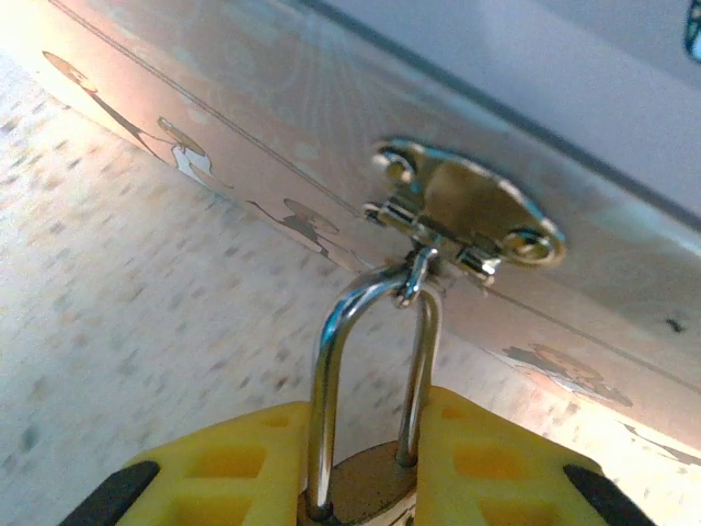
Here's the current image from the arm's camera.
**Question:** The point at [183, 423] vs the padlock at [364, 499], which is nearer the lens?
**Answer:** the padlock at [364, 499]

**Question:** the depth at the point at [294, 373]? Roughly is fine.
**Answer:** approx. 113 millimeters

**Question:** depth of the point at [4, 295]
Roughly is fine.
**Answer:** approx. 110 millimeters

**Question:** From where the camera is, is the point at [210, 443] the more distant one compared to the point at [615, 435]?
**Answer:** nope

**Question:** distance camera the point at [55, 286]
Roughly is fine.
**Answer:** approx. 112 millimeters

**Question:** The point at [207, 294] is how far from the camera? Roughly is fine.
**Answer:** approx. 115 millimeters

